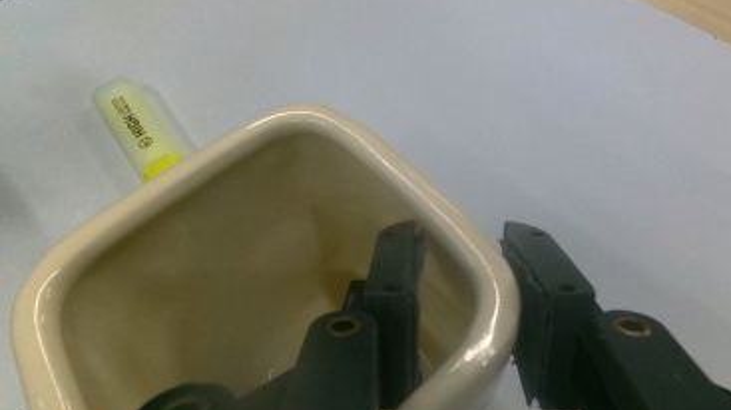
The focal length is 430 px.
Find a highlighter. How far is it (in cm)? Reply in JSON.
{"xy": [150, 138], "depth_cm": 23.2}
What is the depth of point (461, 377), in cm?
6.0
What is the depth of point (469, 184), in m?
0.219
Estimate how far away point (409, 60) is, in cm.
26.7
